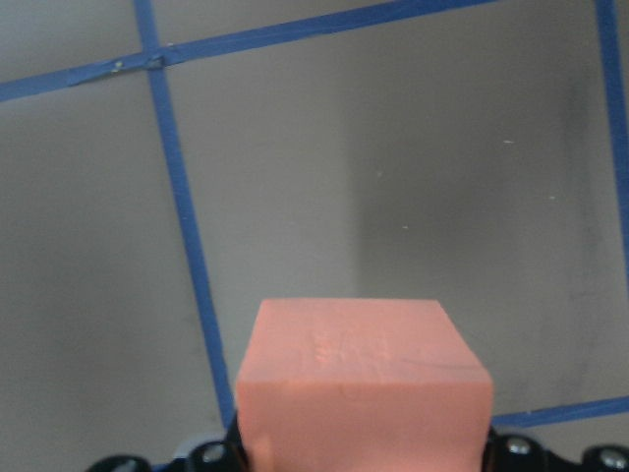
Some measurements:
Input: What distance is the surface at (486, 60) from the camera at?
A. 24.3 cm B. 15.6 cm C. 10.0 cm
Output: A
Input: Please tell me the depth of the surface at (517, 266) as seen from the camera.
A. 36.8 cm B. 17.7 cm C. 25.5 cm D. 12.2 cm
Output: C
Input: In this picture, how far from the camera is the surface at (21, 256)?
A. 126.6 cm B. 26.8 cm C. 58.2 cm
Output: B
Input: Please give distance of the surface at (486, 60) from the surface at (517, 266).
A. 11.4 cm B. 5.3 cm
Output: A
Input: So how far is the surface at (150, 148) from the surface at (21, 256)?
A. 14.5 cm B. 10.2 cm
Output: B
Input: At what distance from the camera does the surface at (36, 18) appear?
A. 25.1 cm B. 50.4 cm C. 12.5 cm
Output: A
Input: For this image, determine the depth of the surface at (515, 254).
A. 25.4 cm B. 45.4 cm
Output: A
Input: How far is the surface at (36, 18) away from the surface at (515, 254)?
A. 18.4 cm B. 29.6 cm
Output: B
